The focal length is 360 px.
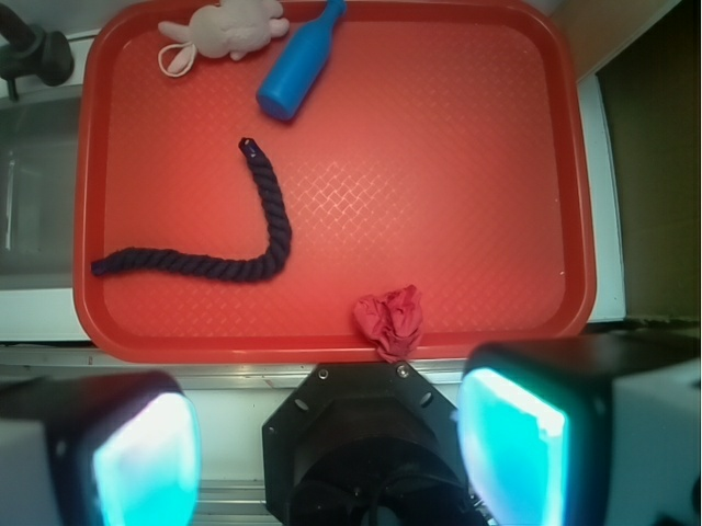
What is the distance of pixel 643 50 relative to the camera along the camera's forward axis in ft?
0.833

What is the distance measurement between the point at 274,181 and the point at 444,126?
14.4 centimetres

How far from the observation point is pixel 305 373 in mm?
278

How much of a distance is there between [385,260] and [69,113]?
298 mm

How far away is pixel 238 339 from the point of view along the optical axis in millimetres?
274

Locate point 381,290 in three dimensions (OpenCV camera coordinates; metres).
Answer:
(0.037, 0.018, 0.280)

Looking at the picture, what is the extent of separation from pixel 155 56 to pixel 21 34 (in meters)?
0.122

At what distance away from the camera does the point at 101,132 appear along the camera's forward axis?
0.280 metres

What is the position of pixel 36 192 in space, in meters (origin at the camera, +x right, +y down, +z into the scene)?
(-0.253, -0.065, 0.289)

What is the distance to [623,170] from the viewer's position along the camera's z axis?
0.291 meters

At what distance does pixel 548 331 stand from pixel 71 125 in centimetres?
43.0

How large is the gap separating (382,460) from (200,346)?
0.509ft

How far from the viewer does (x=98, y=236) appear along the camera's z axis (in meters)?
0.274

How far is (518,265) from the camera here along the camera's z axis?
0.284 metres

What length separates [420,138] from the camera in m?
0.288

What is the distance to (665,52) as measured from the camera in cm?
23.3

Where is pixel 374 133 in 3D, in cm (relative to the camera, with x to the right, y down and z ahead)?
(3.3, -10.8, 28.8)

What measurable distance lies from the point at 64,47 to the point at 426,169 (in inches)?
13.19
